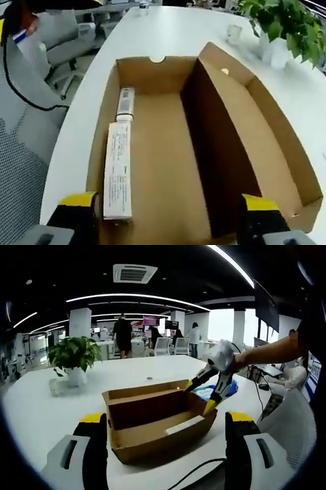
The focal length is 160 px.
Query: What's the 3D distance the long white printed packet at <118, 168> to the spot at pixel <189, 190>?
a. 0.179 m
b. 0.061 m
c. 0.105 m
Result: c
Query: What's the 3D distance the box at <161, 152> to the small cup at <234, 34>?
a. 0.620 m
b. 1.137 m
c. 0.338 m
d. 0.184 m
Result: a
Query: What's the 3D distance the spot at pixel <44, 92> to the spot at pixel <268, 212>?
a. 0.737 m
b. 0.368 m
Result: b
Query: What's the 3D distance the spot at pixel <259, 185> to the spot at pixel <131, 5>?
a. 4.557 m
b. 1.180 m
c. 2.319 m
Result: c
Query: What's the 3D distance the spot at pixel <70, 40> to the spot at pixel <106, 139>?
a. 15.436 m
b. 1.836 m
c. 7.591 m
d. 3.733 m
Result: b
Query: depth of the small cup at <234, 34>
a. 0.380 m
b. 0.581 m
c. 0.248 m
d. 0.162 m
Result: b
